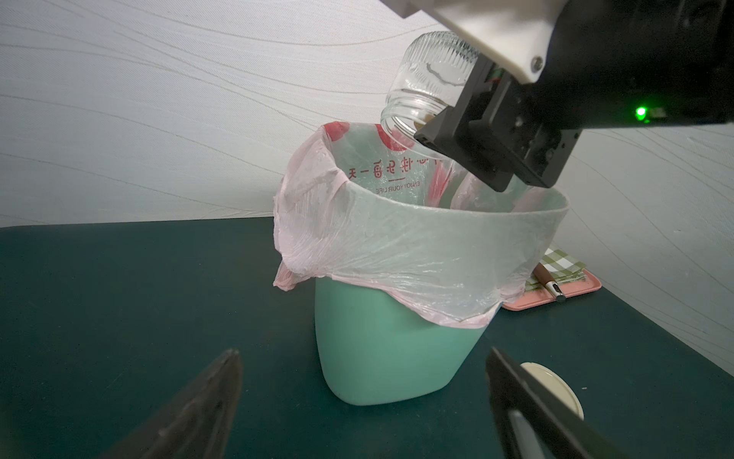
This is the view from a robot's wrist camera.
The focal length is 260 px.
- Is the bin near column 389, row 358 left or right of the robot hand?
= right
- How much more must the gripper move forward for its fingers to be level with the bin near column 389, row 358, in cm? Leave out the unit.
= 10.0
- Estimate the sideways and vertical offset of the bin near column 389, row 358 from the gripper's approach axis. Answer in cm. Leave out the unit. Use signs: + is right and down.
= [2.5, 12.9]
